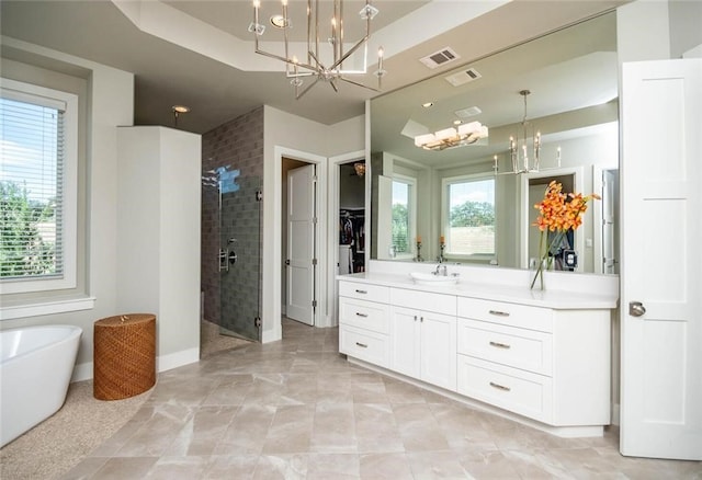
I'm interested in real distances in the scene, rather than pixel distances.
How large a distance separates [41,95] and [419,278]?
11.7 feet

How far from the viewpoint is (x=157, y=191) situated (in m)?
3.09

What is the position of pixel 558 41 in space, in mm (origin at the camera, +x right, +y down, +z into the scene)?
(1502, -1438, 2418)

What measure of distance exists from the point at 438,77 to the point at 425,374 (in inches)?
103

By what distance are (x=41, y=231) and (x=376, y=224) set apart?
3049mm

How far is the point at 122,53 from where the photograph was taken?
2801mm

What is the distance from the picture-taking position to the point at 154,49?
2.77 m

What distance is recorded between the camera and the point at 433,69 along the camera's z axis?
301cm

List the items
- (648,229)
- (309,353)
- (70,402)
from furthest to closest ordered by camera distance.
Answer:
(309,353) → (70,402) → (648,229)

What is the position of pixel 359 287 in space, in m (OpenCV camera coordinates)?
(0.08, 0.45, 3.16)

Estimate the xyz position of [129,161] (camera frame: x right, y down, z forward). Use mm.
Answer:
(-2038, -723, 3086)

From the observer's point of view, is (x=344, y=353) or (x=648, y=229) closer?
(x=648, y=229)

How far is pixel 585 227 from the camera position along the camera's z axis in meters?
2.30

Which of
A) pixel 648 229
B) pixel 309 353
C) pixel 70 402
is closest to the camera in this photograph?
pixel 648 229

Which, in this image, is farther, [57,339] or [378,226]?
[378,226]

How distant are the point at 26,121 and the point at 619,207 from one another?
4508 millimetres

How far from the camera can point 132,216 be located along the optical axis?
3.08 meters

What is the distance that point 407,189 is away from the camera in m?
3.34

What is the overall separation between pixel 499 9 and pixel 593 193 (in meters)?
1.38

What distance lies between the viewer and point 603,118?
224cm

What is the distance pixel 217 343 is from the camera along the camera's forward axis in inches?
156

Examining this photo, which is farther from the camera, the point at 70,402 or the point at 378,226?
the point at 378,226

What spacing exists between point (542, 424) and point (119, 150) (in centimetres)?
403
